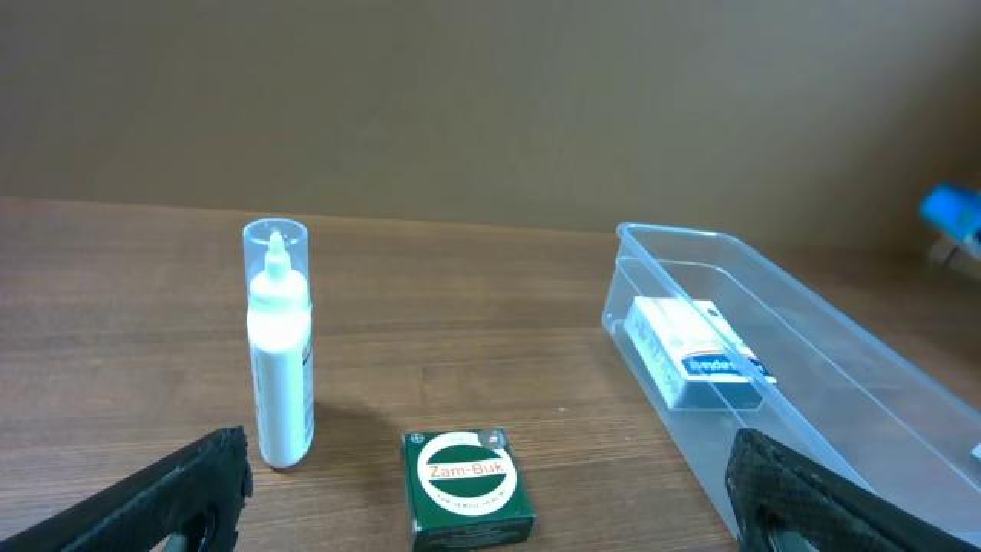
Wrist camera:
For the container near (856, 408) to get to the small green Zam-Buk box near (471, 512), it must be dragged across the image to the left.
The vertical direction in the picture that takes the small green Zam-Buk box near (471, 512) to the container near (856, 408) is up.
